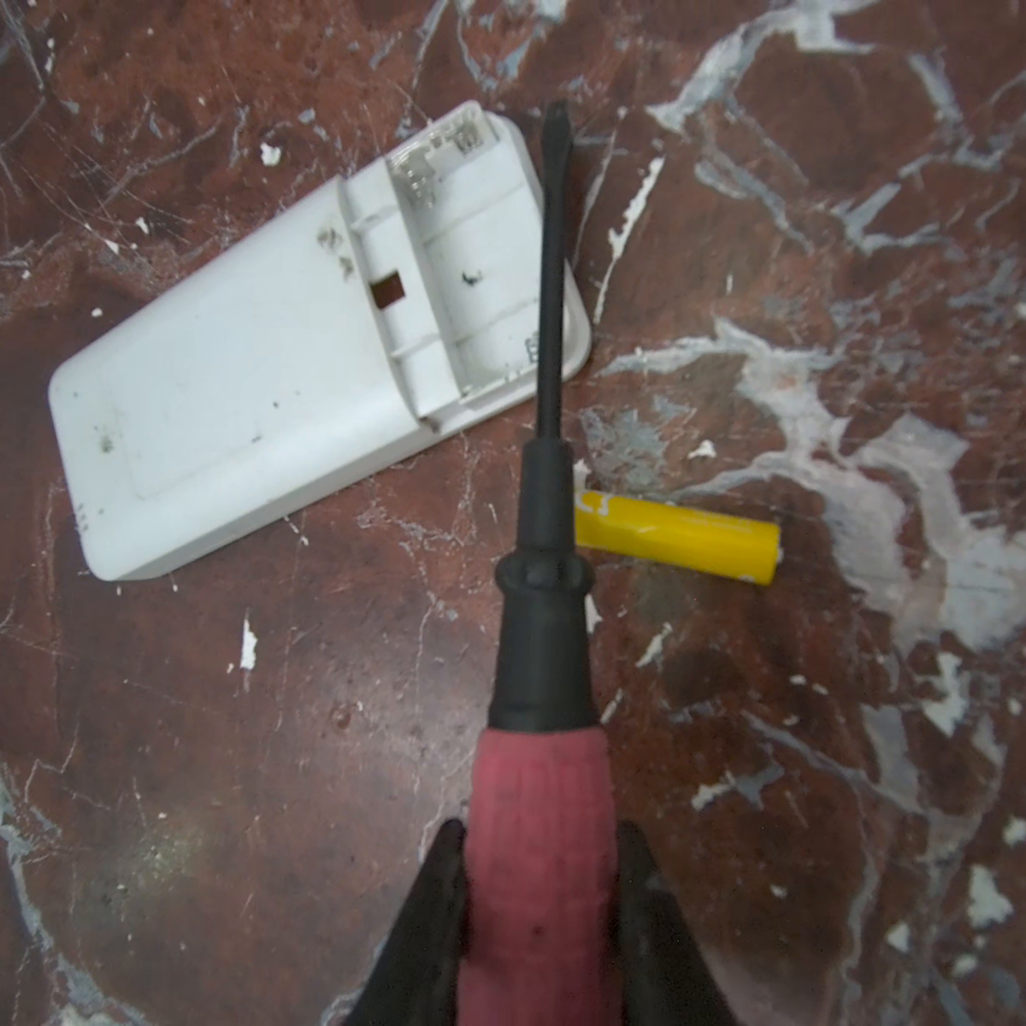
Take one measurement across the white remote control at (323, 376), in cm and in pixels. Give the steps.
Physical size: about 5.4 cm
Edges: (243, 239), (378, 470)
Apparent size = sqrt((378 - 243)^2 + (470 - 239)^2) = 268 px
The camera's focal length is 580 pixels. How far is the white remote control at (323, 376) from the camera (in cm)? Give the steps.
Depth = focal length * physical size / apparent size = 580 * 5.4 / 268 = 11.7 cm
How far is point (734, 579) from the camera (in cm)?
11.0
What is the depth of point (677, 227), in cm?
11.4
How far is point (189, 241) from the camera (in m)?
0.15
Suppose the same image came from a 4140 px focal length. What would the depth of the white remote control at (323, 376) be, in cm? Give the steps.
Depth = focal length * physical size / apparent size = 4140 * 5.4 / 268 = 83.4 cm
